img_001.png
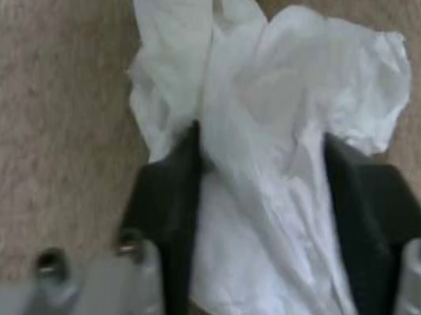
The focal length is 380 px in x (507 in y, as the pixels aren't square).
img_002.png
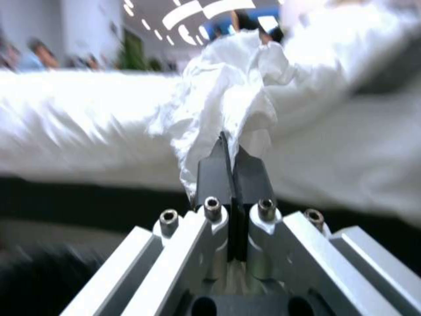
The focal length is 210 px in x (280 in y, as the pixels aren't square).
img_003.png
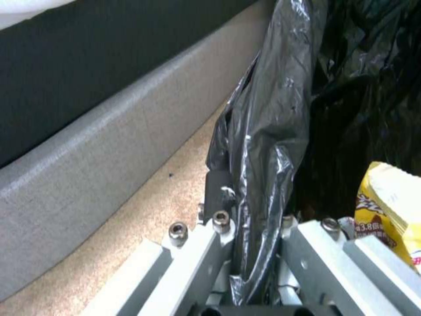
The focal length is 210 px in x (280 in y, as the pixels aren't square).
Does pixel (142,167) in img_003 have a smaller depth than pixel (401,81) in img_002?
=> yep
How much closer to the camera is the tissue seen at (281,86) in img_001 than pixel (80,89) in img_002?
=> 45.9 cm
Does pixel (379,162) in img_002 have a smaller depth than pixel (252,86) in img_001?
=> nope
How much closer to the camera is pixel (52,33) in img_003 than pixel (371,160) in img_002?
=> 20.1 cm
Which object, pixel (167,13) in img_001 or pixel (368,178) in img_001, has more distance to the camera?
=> pixel (167,13) in img_001
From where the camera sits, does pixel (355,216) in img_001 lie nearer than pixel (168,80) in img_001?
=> yep
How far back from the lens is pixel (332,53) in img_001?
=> 11.9 cm
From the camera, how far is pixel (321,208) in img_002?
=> 50.0 cm
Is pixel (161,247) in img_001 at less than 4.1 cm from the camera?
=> nope
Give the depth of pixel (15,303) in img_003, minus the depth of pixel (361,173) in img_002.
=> -9.6 cm
